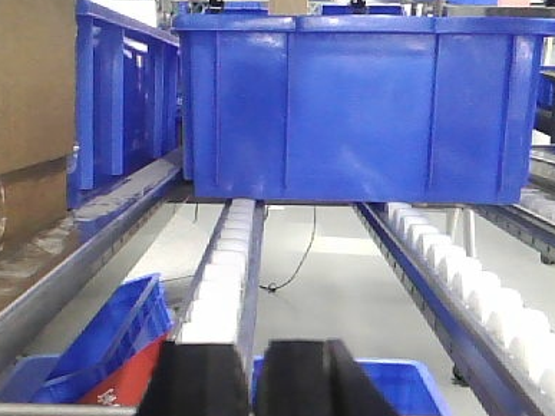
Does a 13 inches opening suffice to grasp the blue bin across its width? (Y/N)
Y
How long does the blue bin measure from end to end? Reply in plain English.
I'd say 13 inches.
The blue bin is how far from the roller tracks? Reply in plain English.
~12 inches
